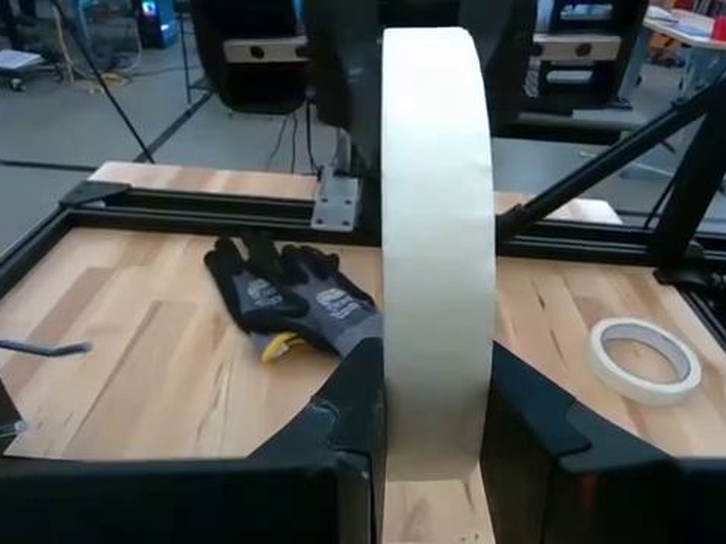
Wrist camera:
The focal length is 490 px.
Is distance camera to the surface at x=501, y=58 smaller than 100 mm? no
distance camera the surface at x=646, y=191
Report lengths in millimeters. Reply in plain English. The surface at x=646, y=191 lies at roughly 2741 mm from the camera.
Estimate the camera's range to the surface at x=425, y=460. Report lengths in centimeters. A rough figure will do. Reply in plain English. The camera sees the surface at x=425, y=460 at a depth of 9 cm.
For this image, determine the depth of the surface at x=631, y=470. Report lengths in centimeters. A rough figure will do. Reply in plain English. The range from the camera to the surface at x=631, y=470 is 4 cm.
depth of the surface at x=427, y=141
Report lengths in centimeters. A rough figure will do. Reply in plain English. Looking through the camera, the surface at x=427, y=141 is about 8 cm away.
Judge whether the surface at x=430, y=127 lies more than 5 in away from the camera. no
